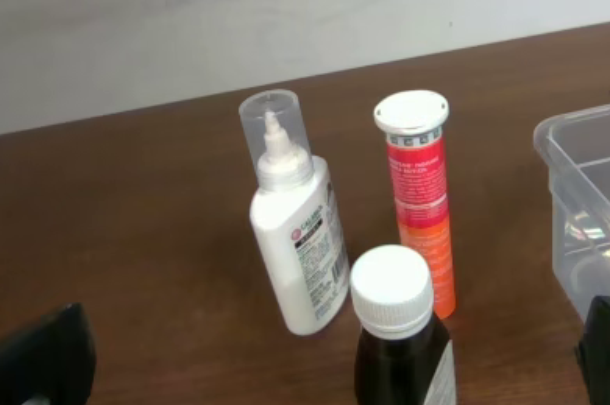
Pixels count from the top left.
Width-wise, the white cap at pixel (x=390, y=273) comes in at 29 millimeters.
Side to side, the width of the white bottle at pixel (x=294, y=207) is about 47 millimeters.
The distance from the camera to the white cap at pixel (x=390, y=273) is 183 millimeters.
